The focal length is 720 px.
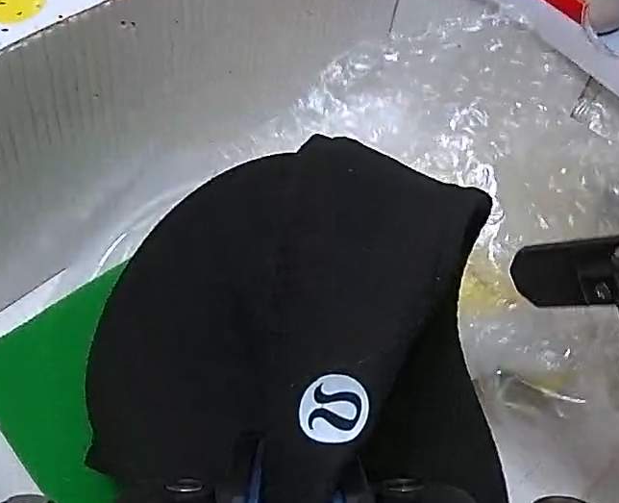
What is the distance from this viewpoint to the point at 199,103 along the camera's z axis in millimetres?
269

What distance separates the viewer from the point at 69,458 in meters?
0.185

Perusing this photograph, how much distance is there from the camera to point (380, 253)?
15.6cm

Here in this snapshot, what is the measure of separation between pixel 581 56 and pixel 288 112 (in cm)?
12.8

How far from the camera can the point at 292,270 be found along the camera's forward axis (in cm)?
15.3

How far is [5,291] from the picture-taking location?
247mm

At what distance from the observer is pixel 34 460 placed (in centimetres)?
18.4

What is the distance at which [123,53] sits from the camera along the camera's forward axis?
223 mm

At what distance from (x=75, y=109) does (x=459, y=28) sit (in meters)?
0.168

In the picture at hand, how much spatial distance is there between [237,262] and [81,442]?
0.074 m

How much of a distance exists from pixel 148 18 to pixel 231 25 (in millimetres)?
40

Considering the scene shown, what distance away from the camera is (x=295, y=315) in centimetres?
14.4

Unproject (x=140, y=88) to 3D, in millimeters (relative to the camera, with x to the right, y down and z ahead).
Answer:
(-57, -56, 238)

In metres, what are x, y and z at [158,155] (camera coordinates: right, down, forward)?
(-0.057, -0.037, 0.268)

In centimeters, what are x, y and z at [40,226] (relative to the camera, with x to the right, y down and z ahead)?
(-9.4, -0.9, 24.1)

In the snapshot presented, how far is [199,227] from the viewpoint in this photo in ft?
0.560
